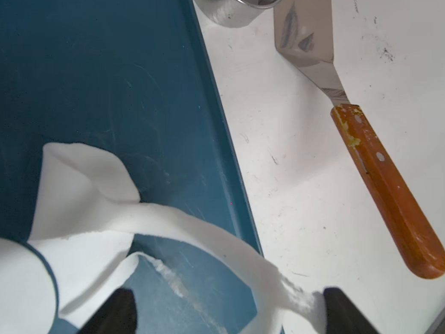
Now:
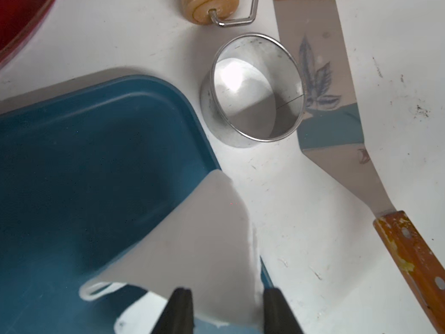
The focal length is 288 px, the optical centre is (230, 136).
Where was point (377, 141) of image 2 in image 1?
[345, 65]
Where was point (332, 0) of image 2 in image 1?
out of view
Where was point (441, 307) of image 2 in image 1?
[378, 171]
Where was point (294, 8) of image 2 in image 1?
out of view
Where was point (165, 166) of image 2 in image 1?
[146, 11]
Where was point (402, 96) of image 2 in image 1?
[373, 35]
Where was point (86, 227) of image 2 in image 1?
[61, 37]
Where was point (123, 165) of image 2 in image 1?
out of view
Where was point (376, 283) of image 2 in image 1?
[325, 184]
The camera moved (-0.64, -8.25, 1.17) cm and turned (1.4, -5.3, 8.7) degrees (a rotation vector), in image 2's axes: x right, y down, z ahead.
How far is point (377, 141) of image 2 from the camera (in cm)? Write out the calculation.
In image 1: (345, 65)
Lens distortion: small, but non-square pixels can throw off triangulation
Depth ≈ 26.7 cm
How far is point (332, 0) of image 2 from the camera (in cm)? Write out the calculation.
In image 1: out of view, so can't triangulate
Depth ≈ 27.7 cm
